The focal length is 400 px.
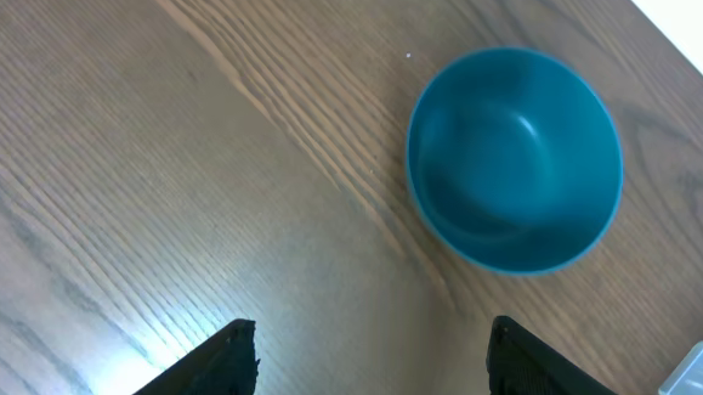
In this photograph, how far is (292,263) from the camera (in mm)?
315

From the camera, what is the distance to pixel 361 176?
0.331 metres

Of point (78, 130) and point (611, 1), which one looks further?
point (611, 1)

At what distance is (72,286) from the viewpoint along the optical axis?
11.62 inches

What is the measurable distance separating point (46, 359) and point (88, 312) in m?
0.040

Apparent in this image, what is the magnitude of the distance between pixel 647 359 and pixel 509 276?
0.148 m

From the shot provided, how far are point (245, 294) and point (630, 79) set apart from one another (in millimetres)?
409

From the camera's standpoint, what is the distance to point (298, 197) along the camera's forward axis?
0.323 meters

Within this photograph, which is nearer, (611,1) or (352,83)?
(352,83)

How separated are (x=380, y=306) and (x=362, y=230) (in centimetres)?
6.3

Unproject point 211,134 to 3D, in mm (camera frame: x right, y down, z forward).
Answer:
(-113, -51, 322)

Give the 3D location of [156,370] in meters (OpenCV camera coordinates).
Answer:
(-0.144, 0.128, 0.293)

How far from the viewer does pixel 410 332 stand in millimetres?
318

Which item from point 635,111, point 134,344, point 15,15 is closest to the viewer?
point 134,344

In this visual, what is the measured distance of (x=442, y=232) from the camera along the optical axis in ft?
0.982

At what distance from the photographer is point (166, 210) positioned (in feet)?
1.017

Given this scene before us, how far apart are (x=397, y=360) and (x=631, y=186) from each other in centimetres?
27.1

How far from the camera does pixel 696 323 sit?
348 mm

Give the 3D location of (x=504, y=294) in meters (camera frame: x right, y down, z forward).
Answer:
(0.130, 0.083, 0.331)

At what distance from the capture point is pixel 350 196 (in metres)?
0.328

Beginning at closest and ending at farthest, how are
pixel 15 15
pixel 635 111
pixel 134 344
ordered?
pixel 134 344
pixel 15 15
pixel 635 111

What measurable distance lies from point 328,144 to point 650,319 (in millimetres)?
327

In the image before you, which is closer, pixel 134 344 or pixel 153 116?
pixel 134 344
